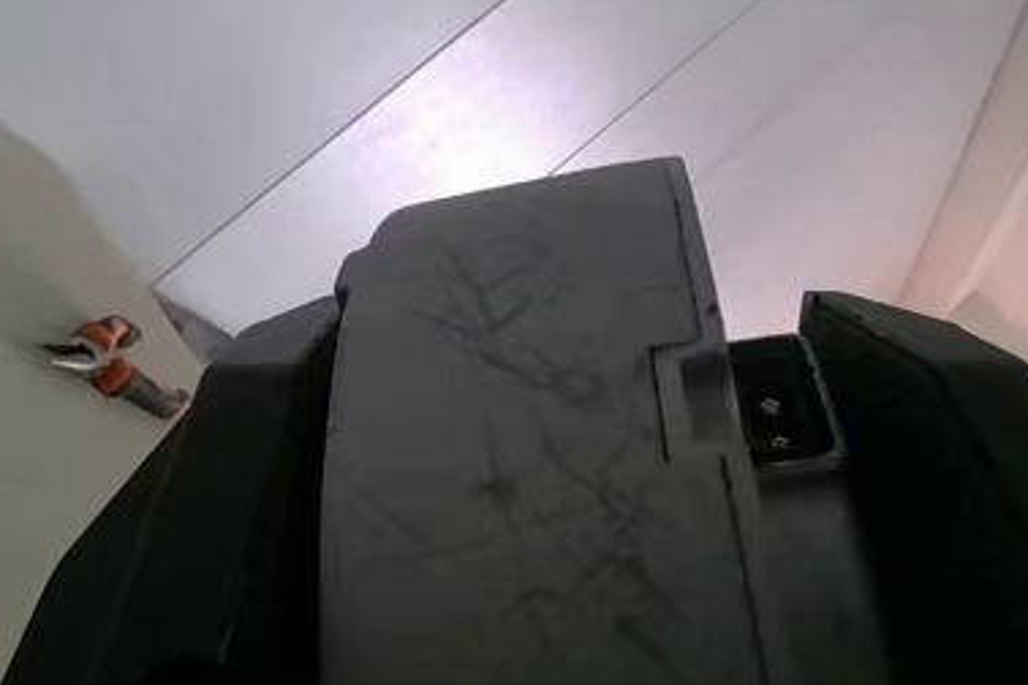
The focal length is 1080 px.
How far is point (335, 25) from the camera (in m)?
0.915
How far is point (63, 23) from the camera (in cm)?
78.4
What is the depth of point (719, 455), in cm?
7.2
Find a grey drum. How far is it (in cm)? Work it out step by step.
Pixel: (534, 536)
Opposite edges: (322, 568), (749, 519)
Span in pixels = √((749 − 322)² + (568 − 519)²) = 430 px
Actual span ≈ 2.8 cm
Distance from the camera = focal length × actual span ÷ span in pixels = 1080 × 2.8 ÷ 430 = 7.0 cm
